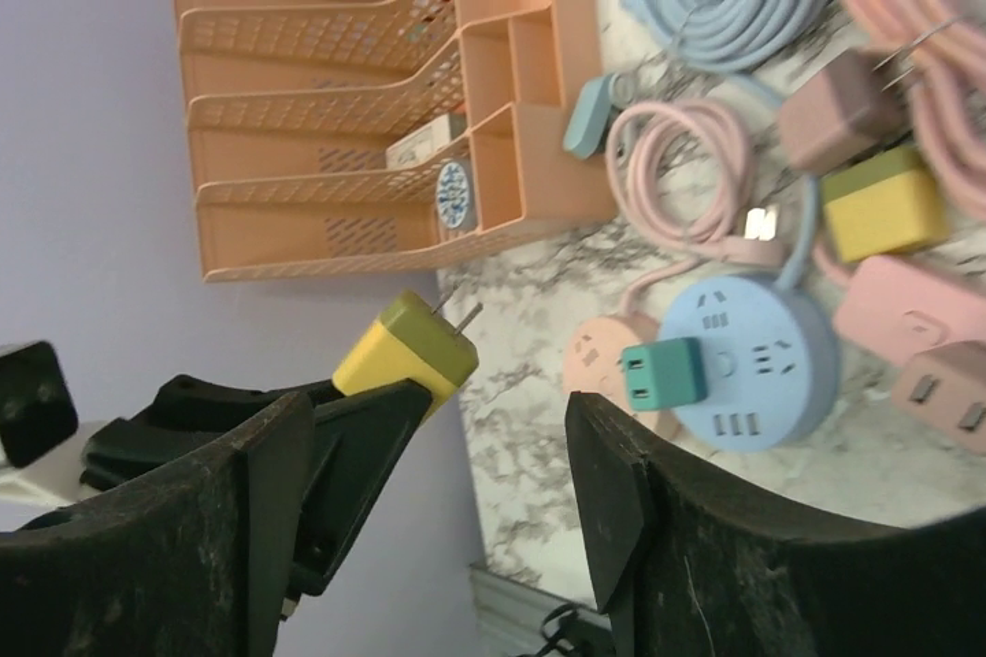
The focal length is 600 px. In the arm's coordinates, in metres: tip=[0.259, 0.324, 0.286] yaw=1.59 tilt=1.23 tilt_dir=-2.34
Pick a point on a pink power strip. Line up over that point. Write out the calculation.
Pink power strip: at (914, 308)
Spot straight below the gripper: (940, 336)
Gap right in the image ≈ -0.012 m
Gap up in the image ≈ 0.011 m
Image right, in the arm's axes = (cos(yaw), sin(yaw)) = (cos(1.59), sin(1.59)) = (-0.019, 1.000)
Image up, in the arm's axes = (-sin(yaw), cos(yaw)) = (-1.000, -0.019)
Move = gap right × image right + gap up × image up = -0.012 × (-0.019, 1.000) + 0.011 × (-1.000, -0.019) = (-0.011, -0.012) m
New position = tip + move = (0.259, 0.324) + (-0.011, -0.012) = (0.248, 0.312) m
Length of the move = √((-0.011)² + (-0.012)²) = 0.016 m
Lined up already (within 0.02 m)? 0.016 < 0.02, so yes
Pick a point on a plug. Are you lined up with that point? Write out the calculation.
Plug: at (966, 390)
Spot straight below the gripper: (940, 336)
Gap right in the image ≈ 0.029 m
Gap up in the image ≈ -0.014 m
Image right, in the arm's axes = (cos(yaw), sin(yaw)) = (cos(1.59), sin(1.59)) = (-0.019, 1.000)
Image up, in the arm's axes = (-sin(yaw), cos(yaw)) = (-1.000, -0.019)
Move = gap right × image right + gap up × image up = 0.029 × (-0.019, 1.000) + (-0.014) × (-1.000, -0.019) = (0.013, 0.029) m
New position = tip + move = (0.259, 0.324) + (0.013, 0.029) = (0.272, 0.353) m
Length of the move = √(0.013² + 0.029²) = 0.032 m
Lined up (within 0.02 m)? 0.032 ≥ 0.02, so no
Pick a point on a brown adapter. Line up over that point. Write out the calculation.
Brown adapter: at (841, 115)
Spot straight below the gripper: (940, 336)
Gap right in the image ≈ -0.040 m
Gap up in the image ≈ 0.099 m
Image right, in the arm's axes = (cos(yaw), sin(yaw)) = (cos(1.59), sin(1.59)) = (-0.019, 1.000)
Image up, in the arm's axes = (-sin(yaw), cos(yaw)) = (-1.000, -0.019)
Move = gap right × image right + gap up × image up = -0.040 × (-0.019, 1.000) + 0.099 × (-1.000, -0.019) = (-0.098, -0.042) m
New position = tip + move = (0.259, 0.324) + (-0.098, -0.042) = (0.161, 0.282) m
Length of the move = √((-0.098)² + (-0.042)²) = 0.107 m
Lined up already (within 0.02 m)? 0.107 ≥ 0.02, so no
